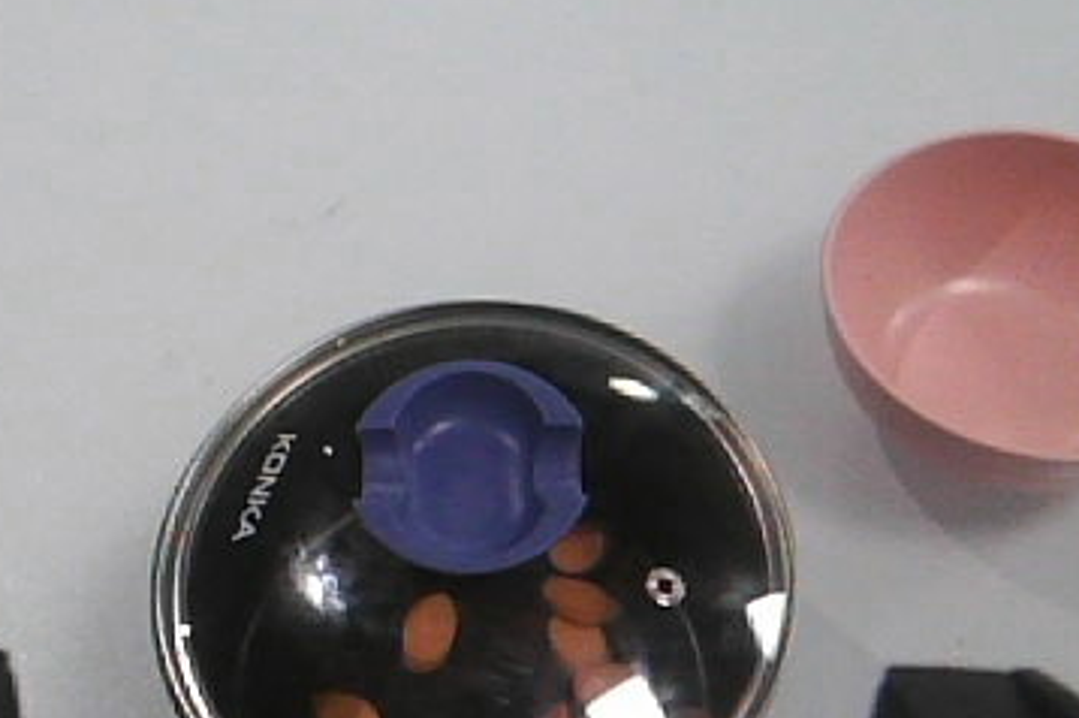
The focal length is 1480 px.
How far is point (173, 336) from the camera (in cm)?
55.2
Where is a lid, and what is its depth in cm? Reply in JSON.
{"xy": [474, 559], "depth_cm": 34.4}
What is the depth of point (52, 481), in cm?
51.8
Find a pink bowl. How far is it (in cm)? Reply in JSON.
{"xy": [1044, 315], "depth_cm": 53.1}
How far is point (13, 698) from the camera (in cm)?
10.6
